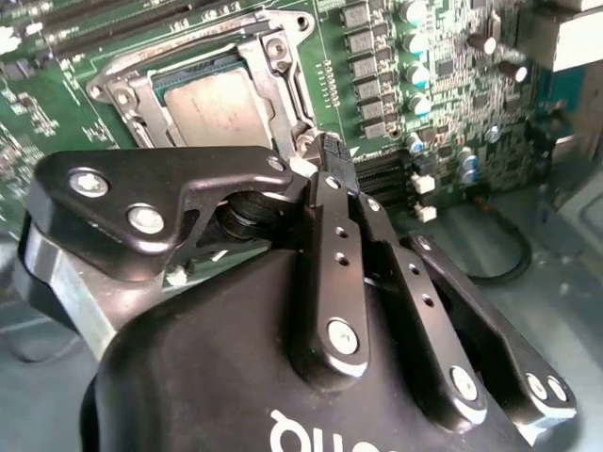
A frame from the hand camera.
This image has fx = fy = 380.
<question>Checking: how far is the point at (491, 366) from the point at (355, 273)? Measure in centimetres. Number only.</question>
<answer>4.6</answer>
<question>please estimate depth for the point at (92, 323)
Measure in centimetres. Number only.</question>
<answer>6.9</answer>
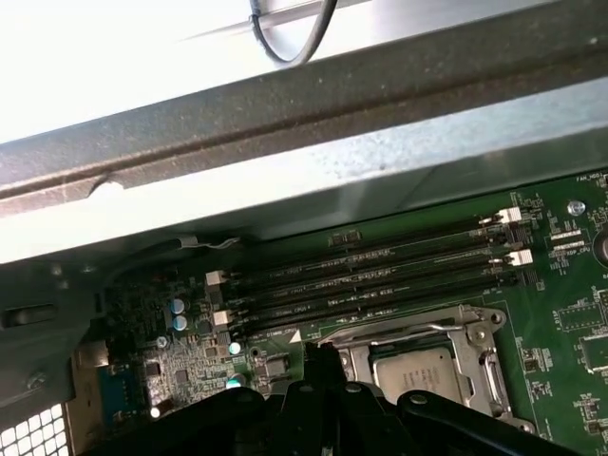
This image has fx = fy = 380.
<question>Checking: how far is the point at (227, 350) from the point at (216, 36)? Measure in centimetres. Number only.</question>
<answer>19.6</answer>
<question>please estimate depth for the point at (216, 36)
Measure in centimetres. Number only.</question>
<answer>24.3</answer>
